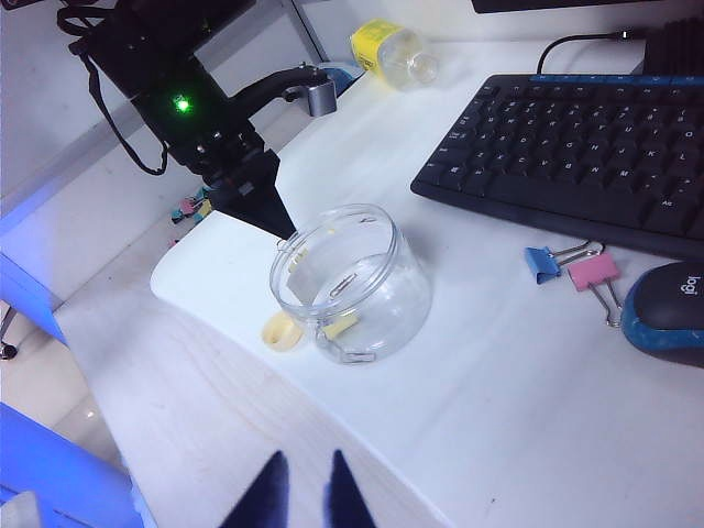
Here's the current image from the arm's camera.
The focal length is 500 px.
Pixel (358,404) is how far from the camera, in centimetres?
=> Pixel (358,404) sits about 33.6 cm away.
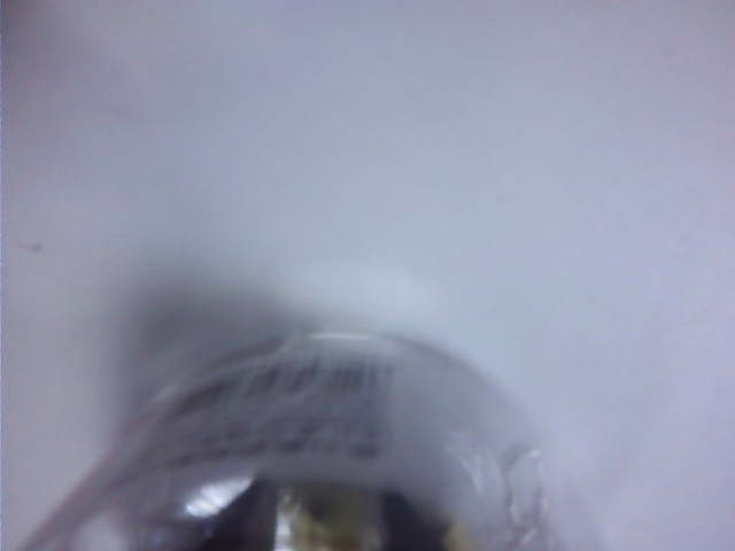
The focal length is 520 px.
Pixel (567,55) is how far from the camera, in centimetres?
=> Pixel (567,55) sits about 8.8 cm away.
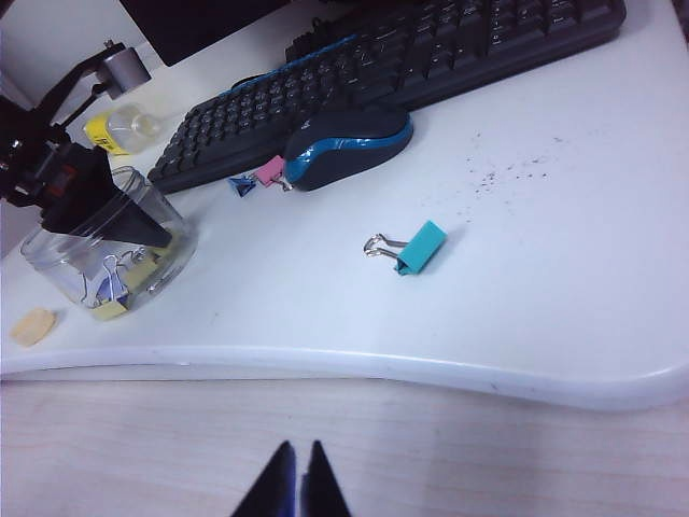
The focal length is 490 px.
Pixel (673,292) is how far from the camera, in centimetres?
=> Pixel (673,292) sits about 16.8 cm away.
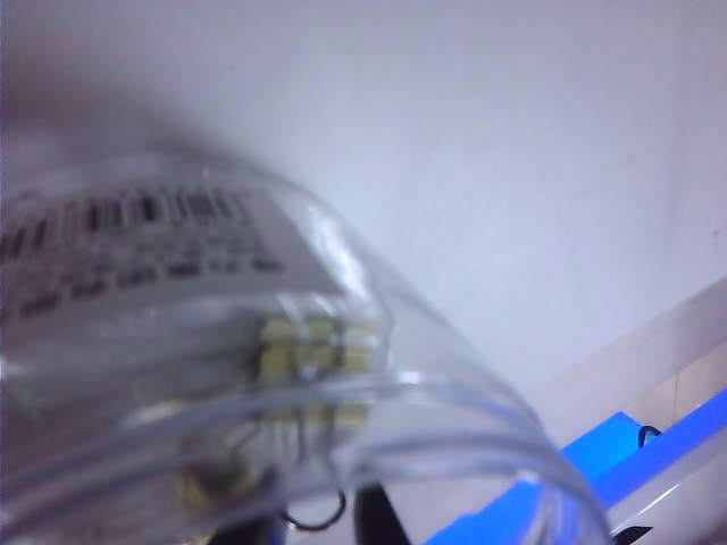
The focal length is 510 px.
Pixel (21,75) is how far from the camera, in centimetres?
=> Pixel (21,75) sits about 7.0 cm away.
